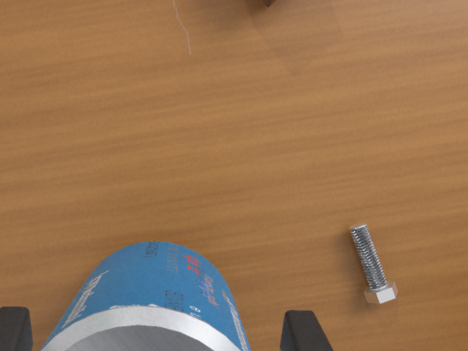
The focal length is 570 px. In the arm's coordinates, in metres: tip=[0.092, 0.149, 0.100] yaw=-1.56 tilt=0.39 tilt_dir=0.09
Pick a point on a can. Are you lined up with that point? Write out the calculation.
Can: at (147, 338)
Going straight down, the gripper lands at: (167, 237)
Offset right in the image ≈ -0.003 m
Offset up in the image ≈ -0.009 m
Image right, in the arm's axes = (cos(yaw), sin(yaw)) = (cos(-1.56), sin(-1.56)) = (0.011, -1.000)
Image up, in the arm's axes = (-sin(yaw), cos(yaw)) = (1.000, 0.011)
Move = offset right * image right + offset up * image up = -0.003 * (0.011, -1.000) + (-0.009) * (1.000, 0.011) = (-0.009, 0.003) m
Goal = tip + move = (0.092, 0.149) + (-0.009, 0.003) = (0.083, 0.152) m
Distance to move = sqrt((-0.009)^2 + 0.003^2) = 0.009 m
Lined up (within 0.02 m)? 0.009 < 0.02, so yes
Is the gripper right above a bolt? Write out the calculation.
Bolt: at (372, 267)
Going straight down, the gripper lands at: (167, 237)
Offset right in the image ≈ 0.092 m
Offset up in the image ≈ -0.011 m
Image right, in the arm's axes = (cos(yaw), sin(yaw)) = (cos(-1.56), sin(-1.56)) = (0.011, -1.000)
Image up, in the arm's axes = (-sin(yaw), cos(yaw)) = (1.000, 0.011)
Move = offset right * image right + offset up * image up = 0.092 * (0.011, -1.000) + (-0.011) * (1.000, 0.011) = (-0.010, -0.092) m
Goal = tip + move = (0.092, 0.149) + (-0.010, -0.092) = (0.082, 0.057) m
Distance to move = sqrt((-0.010)^2 + (-0.092)^2) = 0.093 m
Lined up (within 0.02 m)? 0.093 >= 0.02, so no
